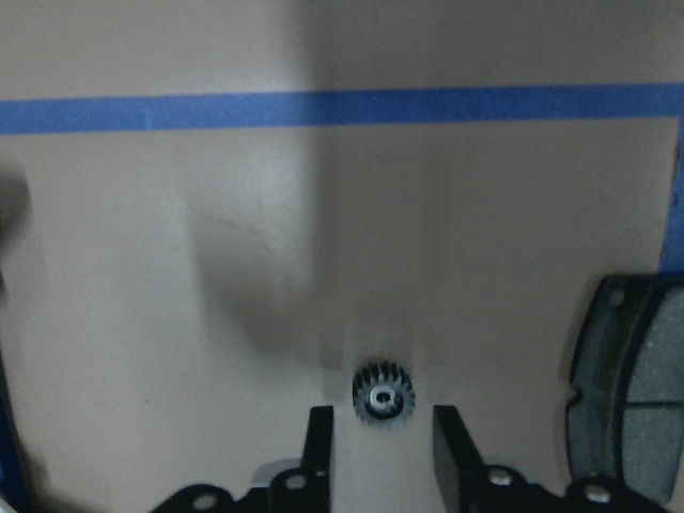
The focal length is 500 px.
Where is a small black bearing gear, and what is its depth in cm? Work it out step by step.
Location: (383, 394)
Opposite edges: (353, 393), (414, 393)
Span in pixels = 414 − 353 = 61 px
Actual span ≈ 2.3 cm
Depth = focal length × actual span ÷ span in pixels = 500 × 2.3 ÷ 61 = 18.9 cm
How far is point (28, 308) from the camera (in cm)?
17.2
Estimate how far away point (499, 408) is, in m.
0.190
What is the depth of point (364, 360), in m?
0.183
